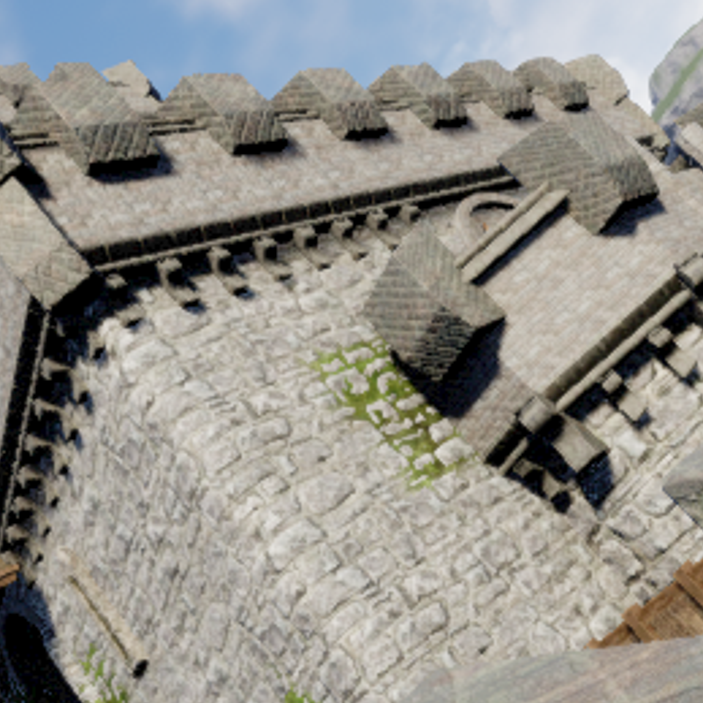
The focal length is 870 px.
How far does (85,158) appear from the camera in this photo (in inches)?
580

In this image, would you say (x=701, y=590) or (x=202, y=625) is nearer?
(x=701, y=590)

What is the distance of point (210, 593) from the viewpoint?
13318mm

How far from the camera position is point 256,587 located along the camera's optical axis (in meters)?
12.4

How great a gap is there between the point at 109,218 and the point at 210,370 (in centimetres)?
307

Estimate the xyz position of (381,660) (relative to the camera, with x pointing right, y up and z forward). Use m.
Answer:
(0.42, -4.09, 11.23)

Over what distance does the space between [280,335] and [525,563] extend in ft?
17.8

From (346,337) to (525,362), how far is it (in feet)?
10.8

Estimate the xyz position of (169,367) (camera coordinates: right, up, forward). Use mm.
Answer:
(-2657, -278, 13244)

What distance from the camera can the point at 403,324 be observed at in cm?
1397

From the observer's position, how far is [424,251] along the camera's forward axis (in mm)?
14122

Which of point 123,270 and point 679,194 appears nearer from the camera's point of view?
point 123,270

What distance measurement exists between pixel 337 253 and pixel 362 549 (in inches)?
257

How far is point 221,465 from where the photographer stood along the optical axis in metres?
12.5

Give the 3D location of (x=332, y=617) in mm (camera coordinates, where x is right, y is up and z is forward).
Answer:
(-227, -3592, 11540)

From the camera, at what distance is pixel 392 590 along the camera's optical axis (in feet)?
39.0

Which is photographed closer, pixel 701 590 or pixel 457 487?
pixel 701 590

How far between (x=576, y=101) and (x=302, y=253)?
42.0 feet

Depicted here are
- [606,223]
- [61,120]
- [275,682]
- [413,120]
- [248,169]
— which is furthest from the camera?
[413,120]

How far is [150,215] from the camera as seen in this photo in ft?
48.6

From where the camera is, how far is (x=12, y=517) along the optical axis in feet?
56.5

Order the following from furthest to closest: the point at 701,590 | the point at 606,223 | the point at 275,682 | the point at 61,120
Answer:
the point at 61,120 > the point at 606,223 > the point at 275,682 > the point at 701,590

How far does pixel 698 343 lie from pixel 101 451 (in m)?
9.78
